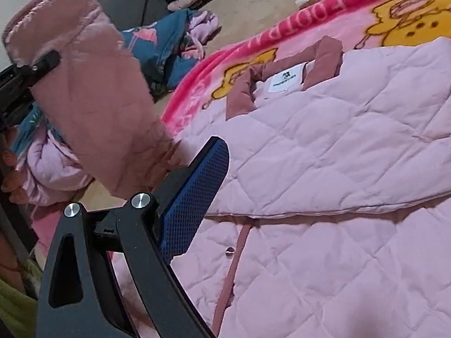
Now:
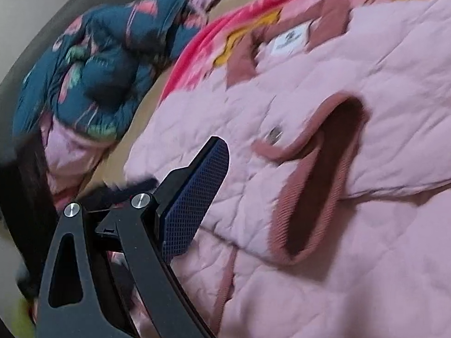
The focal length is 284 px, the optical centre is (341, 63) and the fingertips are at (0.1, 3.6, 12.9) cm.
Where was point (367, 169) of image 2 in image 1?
[353, 190]
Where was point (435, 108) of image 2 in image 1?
[413, 142]
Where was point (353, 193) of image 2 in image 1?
[341, 210]
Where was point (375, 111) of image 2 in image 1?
[362, 145]
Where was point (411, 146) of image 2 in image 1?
[391, 173]
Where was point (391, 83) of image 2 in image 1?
[377, 122]
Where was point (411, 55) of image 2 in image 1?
[395, 98]
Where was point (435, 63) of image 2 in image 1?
[414, 105]
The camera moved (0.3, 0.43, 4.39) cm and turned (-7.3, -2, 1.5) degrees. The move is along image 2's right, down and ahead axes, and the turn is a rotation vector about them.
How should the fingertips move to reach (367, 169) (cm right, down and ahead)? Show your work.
In image 1: (353, 190)
Lens distortion: too large to triangulate
Estimated depth: about 19.9 cm
Right of the camera: about 1.9 cm
Down from the camera: about 7.9 cm
From the fingertips = (right, down, depth) - fingertips = (1.9, 7.9, 19.9) - (0.1, 3.6, 12.9) = (1.8, 4.3, 7.0) cm
If I closed now, would that point be between the fingertips? no
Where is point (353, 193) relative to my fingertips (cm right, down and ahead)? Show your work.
In image 1: (341, 210)
Lens distortion: too large to triangulate
Estimated depth: about 19.6 cm
Right of the camera: about 0.9 cm
Down from the camera: about 9.8 cm
From the fingertips = (right, down, depth) - fingertips = (0.9, 9.8, 19.6) - (0.1, 3.6, 12.9) = (0.8, 6.2, 6.7) cm
If I closed now, would that point be between the fingertips? no
